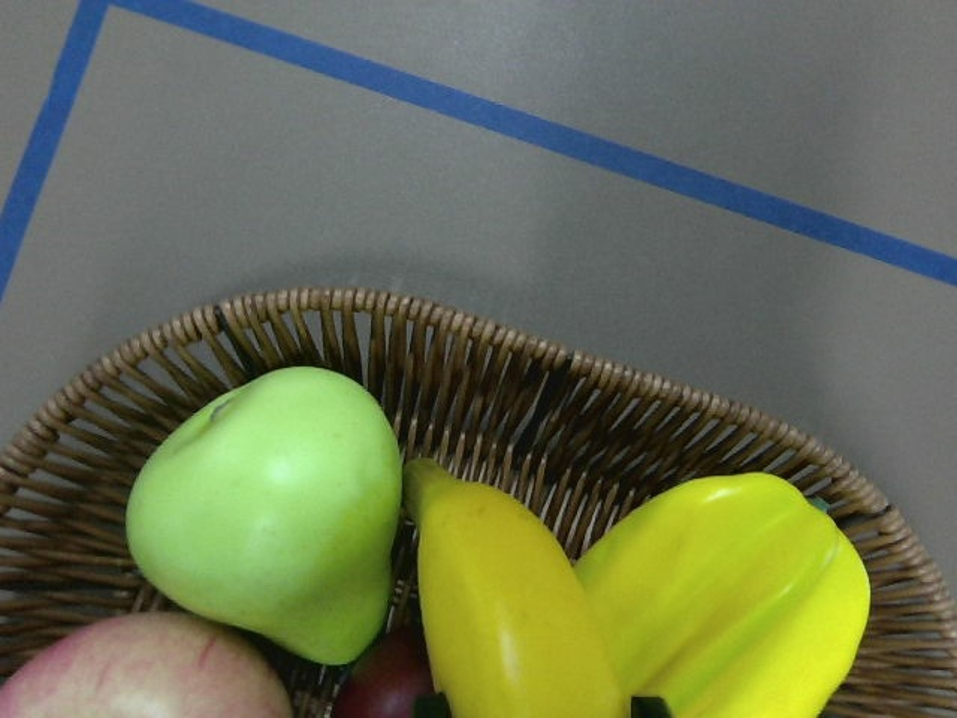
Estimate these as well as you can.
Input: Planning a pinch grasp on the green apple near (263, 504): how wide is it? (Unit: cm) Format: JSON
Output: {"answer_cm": 6.8}
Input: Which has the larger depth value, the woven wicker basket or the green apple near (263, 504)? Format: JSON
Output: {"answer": "woven wicker basket"}
